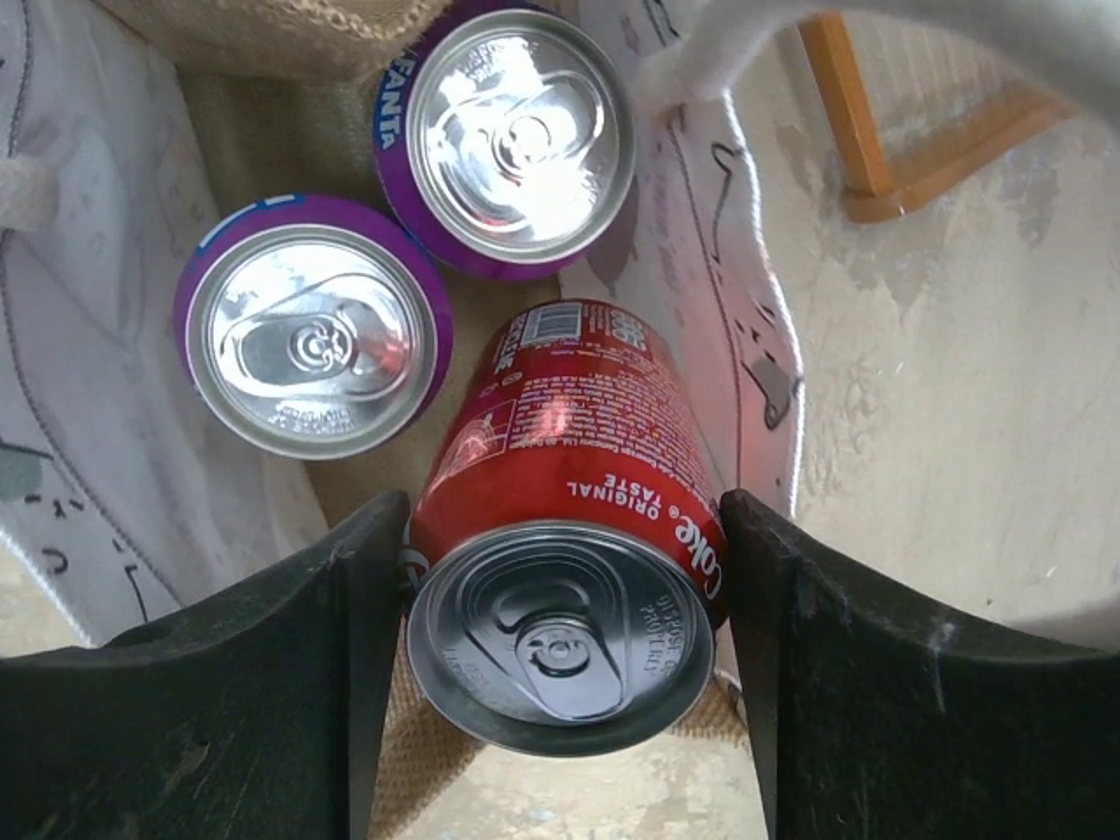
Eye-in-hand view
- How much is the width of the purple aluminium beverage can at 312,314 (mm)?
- 61mm
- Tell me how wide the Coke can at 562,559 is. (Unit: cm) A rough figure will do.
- 6cm
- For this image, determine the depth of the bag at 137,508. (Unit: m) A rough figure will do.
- 0.15m
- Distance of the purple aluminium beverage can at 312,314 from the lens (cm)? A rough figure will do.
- 15cm
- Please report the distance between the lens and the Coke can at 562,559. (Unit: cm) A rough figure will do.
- 11cm
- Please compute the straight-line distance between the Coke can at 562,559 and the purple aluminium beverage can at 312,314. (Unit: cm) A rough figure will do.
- 8cm
